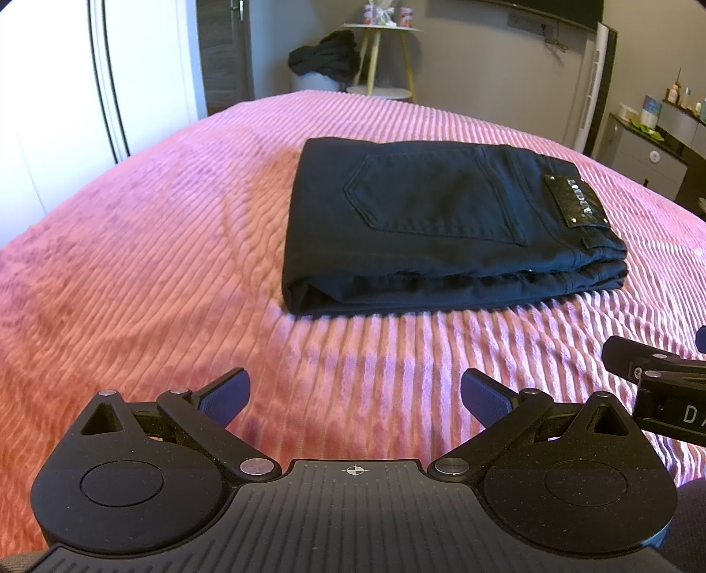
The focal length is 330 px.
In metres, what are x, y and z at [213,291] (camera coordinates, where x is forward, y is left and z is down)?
(0.259, 0.116, -0.002)

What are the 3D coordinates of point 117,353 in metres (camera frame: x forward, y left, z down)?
(0.211, 0.186, 0.047)

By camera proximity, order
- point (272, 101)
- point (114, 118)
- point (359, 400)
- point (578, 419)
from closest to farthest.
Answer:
point (578, 419)
point (359, 400)
point (272, 101)
point (114, 118)

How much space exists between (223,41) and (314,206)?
3.095m

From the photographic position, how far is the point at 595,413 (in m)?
0.073

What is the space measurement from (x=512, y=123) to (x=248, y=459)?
2120 mm

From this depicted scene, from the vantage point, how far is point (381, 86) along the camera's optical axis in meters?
1.810

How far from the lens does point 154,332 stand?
227mm

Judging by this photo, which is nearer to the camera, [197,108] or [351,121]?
[351,121]

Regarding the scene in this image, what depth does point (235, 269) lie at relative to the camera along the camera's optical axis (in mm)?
279

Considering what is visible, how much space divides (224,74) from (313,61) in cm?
132.9

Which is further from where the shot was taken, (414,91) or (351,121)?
(414,91)

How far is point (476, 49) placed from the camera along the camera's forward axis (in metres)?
1.458

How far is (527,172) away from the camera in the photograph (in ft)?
1.051

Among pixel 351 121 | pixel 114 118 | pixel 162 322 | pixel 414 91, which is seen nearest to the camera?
pixel 162 322

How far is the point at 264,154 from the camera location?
450 millimetres

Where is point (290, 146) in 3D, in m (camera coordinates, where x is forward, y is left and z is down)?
(0.469, 0.097, -0.227)

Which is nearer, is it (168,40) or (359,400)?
(359,400)

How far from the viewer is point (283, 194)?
0.370m

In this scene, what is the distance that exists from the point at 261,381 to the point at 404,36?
2.208m

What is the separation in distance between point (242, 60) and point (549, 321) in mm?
3116

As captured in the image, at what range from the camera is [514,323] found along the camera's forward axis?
23.9 cm

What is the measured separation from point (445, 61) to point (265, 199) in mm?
1915
